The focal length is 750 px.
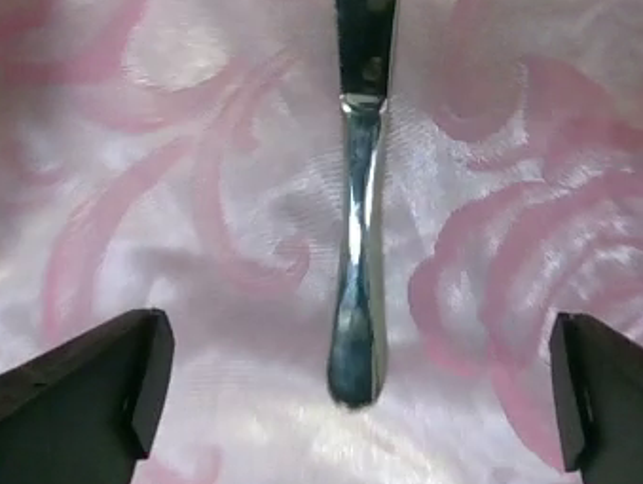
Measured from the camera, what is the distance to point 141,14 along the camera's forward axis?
7.04 inches

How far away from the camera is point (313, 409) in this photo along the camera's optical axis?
0.22 m

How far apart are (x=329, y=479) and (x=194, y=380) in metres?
0.05

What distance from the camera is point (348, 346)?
212 mm

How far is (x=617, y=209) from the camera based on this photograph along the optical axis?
0.18m

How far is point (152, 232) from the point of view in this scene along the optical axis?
0.20 m

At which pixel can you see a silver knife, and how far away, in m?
(363,69), 0.179 m

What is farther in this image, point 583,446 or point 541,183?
point 541,183

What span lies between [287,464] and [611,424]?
136 millimetres

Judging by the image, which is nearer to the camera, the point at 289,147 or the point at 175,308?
the point at 289,147

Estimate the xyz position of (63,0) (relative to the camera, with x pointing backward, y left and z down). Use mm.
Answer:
(-179, 60, -57)

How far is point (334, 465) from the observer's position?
0.762 feet

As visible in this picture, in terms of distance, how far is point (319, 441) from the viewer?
8.98 inches

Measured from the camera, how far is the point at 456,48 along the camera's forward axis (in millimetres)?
174

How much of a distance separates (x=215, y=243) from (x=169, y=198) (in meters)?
0.02

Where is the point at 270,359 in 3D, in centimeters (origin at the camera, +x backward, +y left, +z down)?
(-21.6, 1.4, 3.4)

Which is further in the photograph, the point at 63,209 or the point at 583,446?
the point at 63,209
